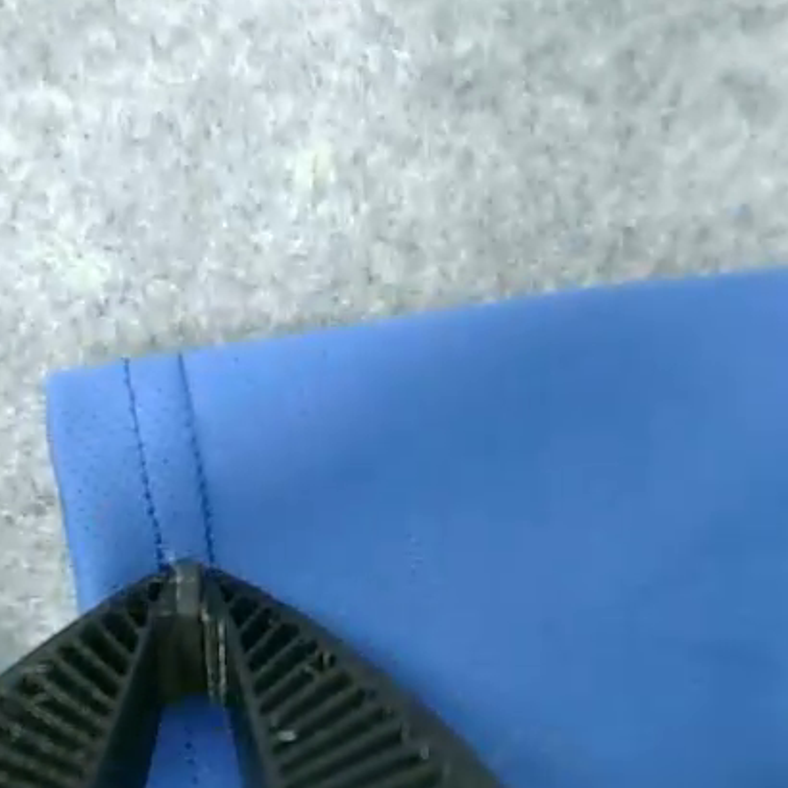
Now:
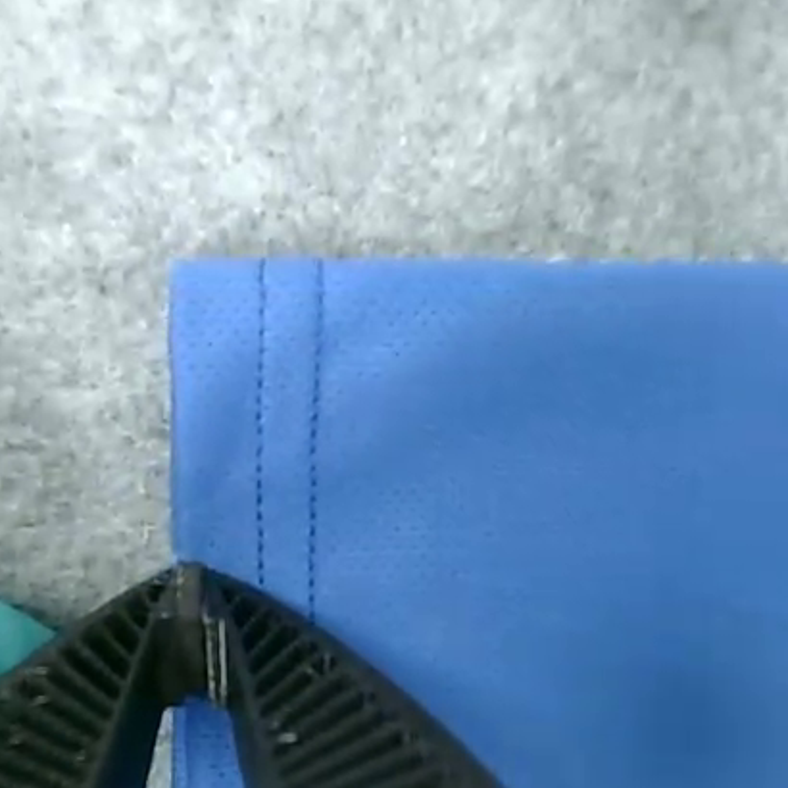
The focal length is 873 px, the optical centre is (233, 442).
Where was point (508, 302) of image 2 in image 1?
[331, 350]
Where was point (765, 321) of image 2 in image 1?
[568, 339]
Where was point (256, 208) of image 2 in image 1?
[101, 296]
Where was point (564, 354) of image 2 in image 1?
[390, 390]
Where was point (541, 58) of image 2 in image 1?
[335, 139]
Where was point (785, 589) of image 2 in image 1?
[639, 586]
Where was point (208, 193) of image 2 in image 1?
[56, 288]
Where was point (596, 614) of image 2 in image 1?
[464, 631]
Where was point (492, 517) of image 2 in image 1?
[351, 549]
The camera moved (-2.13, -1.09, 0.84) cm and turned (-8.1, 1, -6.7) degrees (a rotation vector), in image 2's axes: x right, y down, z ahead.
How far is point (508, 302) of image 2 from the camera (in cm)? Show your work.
In image 1: (331, 350)
Lens distortion: small
Corrected for the turn = (331, 350) rotated by (8.1, -1, 6.7) degrees = (335, 235)
Shift in x = 335 - 508 = -173 px
Pixels from centre = 335 - 233 = 102 px
Depth = (focal length · move right - pixels from centre · move ahead) / shift = (873 · (-2.13) - 102 · 0.84) / (-173) = (-1859.49 - 85.68) / (-173) = -1945.17 / (-173) = 11.2 cm
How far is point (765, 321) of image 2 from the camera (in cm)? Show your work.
In image 1: (568, 339)
Lens distortion: small
Corrected for the turn = (568, 339) rotated by (8.1, -1, 6.7) degrees = (576, 252)
Shift in x = 576 - 765 = -189 px
Pixels from centre = 576 - 233 = 343 px
Depth = (focal length · move right - pixels from centre · move ahead) / shift = (873 · (-2.13) - 343 · 0.84) / (-189) = (-1859.49 - 288.12) / (-189) = -2147.61 / (-189) = 11.4 cm
